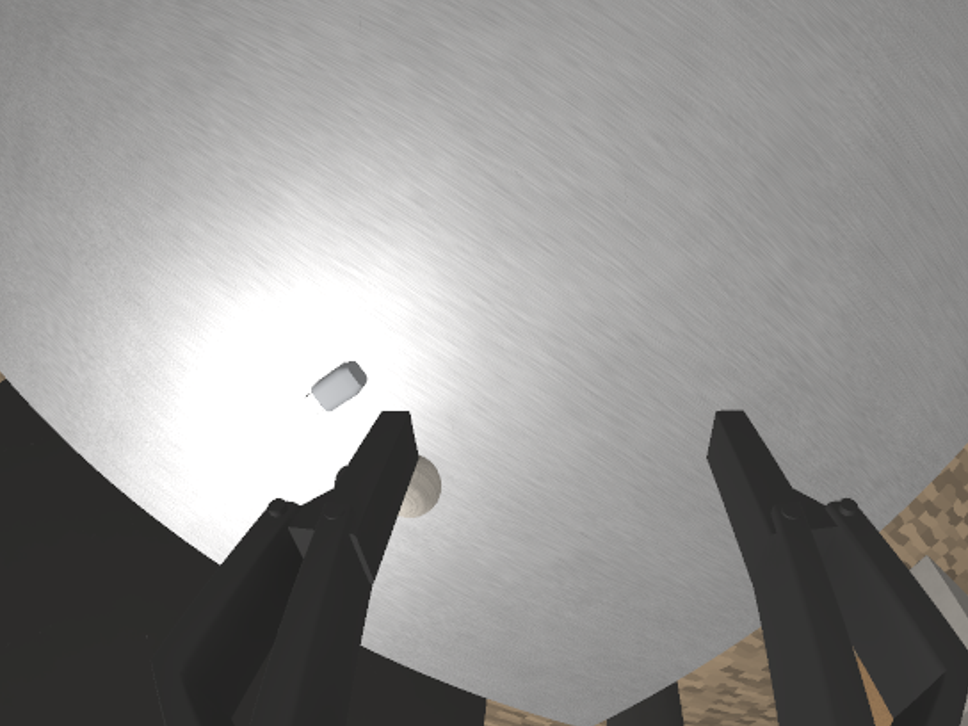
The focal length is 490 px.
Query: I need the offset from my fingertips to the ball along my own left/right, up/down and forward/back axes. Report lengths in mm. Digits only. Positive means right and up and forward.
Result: [-73, -90, +75]
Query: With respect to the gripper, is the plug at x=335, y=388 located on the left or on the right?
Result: left
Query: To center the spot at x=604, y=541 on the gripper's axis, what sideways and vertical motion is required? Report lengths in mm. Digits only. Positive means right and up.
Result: [+27, -156]
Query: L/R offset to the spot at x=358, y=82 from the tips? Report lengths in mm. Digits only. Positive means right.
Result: -95
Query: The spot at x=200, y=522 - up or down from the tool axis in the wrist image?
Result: down
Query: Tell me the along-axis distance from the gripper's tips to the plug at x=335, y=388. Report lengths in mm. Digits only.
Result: 94
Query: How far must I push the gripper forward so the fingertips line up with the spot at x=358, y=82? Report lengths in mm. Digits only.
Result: 117
